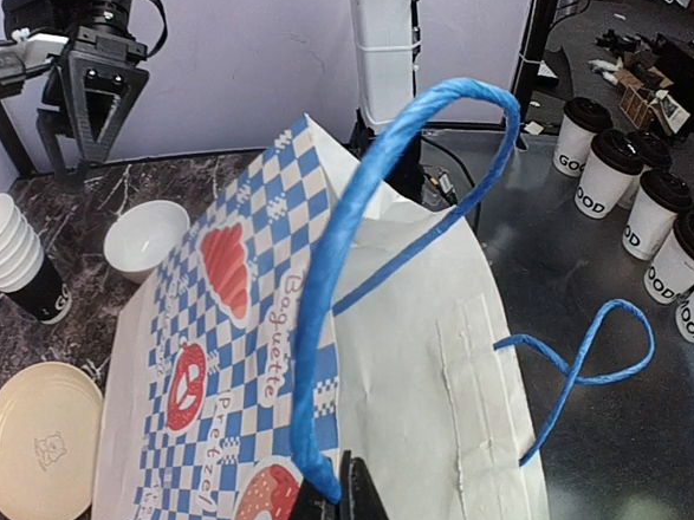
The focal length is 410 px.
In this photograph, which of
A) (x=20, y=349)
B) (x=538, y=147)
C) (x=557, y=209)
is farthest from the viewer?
(x=538, y=147)

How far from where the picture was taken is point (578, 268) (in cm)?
50.2

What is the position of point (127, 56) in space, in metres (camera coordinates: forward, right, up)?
(0.244, -0.161, 0.152)

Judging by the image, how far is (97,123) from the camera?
0.25 m

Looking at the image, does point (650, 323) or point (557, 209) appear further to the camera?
point (557, 209)

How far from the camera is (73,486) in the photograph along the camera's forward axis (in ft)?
1.02

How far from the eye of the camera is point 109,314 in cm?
45.2

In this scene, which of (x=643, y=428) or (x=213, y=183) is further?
(x=213, y=183)

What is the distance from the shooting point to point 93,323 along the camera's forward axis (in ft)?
1.46

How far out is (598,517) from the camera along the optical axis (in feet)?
1.00

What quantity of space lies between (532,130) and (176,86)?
0.66 m

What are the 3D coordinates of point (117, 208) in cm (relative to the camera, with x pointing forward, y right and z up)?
(57.2, -36.5, 8.3)

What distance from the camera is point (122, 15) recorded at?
264mm

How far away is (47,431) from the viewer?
0.34 meters

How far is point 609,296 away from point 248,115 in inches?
25.54

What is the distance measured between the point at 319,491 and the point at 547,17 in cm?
69.1

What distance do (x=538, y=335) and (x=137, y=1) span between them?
73.9 centimetres
